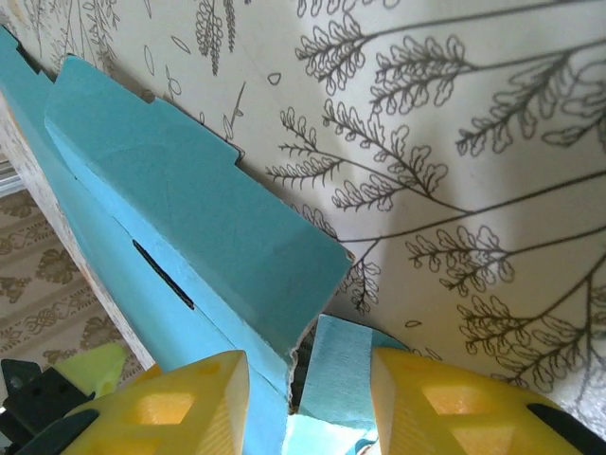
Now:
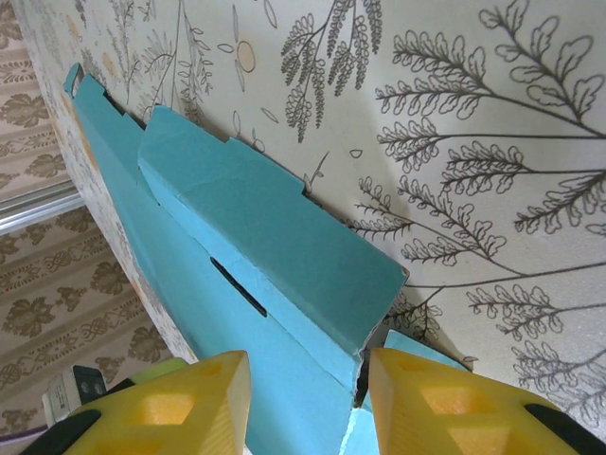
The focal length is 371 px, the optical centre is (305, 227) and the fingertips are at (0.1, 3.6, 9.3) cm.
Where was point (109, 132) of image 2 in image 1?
[22, 90]
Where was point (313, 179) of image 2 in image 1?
[233, 121]
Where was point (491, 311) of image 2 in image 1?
[434, 263]
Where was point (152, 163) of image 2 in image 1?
[61, 125]
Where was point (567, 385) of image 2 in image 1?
[519, 345]
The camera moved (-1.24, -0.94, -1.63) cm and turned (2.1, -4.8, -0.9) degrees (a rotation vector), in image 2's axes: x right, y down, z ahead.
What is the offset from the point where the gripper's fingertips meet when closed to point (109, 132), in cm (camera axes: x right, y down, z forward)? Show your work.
Match in image 1: (22, 90)
Lens distortion: small
Without the rotation = (22, 90) rotated by (-2.1, 4.8, 0.9) degrees = (73, 109)
Shift in x = 73 - 109 = -36 px
Pixels from centre = 73 - 305 = -232 px
Depth = (focal length * move right - pixels from centre * move ahead) / shift = (371 * (-1.24) - (-232) * (-1.63)) / (-36) = (-460.04 - 378.16) / (-36) = -838.2 / (-36) = 23.3 cm
Right of the camera ≈ -12.5 cm
Down from the camera ≈ -6.0 cm
From the fingertips = (right, down, depth) - fingertips = (-12.5, -6.0, 23.3) - (0.1, 3.6, 9.3) = (-12.6, -9.6, 14.0) cm
Between the fingers? no
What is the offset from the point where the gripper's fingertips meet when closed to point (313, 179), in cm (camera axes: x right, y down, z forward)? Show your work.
Match in image 1: (233, 121)
Lens distortion: small
Without the rotation = (233, 121) rotated by (-2.1, 4.8, 0.9) degrees = (267, 136)
Shift in x = 267 - 313 = -46 px
Pixels from centre = 267 - 305 = -38 px
Depth = (focal length * move right - pixels from centre * move ahead) / shift = (371 * (-1.24) - (-38) * (-1.63)) / (-46) = (-460.04 - 61.94) / (-46) = -521.98 / (-46) = 11.3 cm
Right of the camera = (x - centre x) * depth / focal length = (313 - 305) * 11.3 / 371 = 0.2 cm
Down from the camera = (y - centre y) * depth / focal length = (179 - 227) * 11.3 / 371 = -1.5 cm
From the fingertips = (right, down, depth) - fingertips = (0.2, -1.5, 11.3) - (0.1, 3.6, 9.3) = (0.1, -5.1, 2.0) cm
Between the fingers? no
